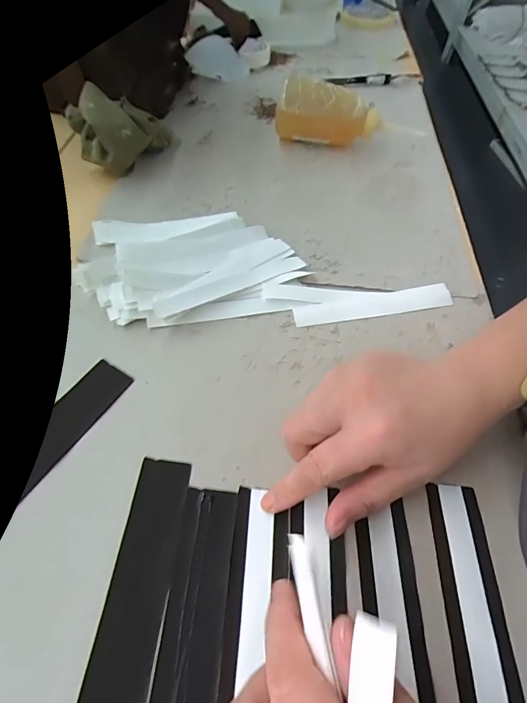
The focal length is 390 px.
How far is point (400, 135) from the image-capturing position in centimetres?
46.7

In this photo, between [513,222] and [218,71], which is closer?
[218,71]

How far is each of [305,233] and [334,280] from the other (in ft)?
0.23

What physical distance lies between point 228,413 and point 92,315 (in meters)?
0.14

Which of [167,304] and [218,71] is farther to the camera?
[218,71]

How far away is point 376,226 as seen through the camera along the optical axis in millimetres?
412

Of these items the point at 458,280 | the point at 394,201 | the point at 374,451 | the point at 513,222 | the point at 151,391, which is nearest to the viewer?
the point at 374,451

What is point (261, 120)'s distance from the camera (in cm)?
51.0

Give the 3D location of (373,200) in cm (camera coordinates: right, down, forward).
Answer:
(12.2, -16.9, 43.6)

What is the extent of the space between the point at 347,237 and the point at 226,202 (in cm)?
13.2

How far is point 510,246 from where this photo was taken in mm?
1517

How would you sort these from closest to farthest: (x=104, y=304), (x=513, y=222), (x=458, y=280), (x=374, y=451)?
(x=374, y=451) → (x=104, y=304) → (x=458, y=280) → (x=513, y=222)

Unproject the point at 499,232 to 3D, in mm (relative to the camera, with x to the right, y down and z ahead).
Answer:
(918, -462, 1518)

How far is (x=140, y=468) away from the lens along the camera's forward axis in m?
0.25

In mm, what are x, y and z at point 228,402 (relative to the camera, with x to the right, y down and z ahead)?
(-26, 37, 283)

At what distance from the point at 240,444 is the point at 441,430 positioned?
0.415ft

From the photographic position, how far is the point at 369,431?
20.9cm

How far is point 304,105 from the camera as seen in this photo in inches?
17.20

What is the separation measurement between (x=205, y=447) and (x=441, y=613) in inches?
6.53

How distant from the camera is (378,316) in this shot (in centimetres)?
33.4

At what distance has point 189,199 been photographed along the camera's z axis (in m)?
0.41

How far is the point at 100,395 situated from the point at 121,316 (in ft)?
0.22

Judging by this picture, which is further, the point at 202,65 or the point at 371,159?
the point at 202,65
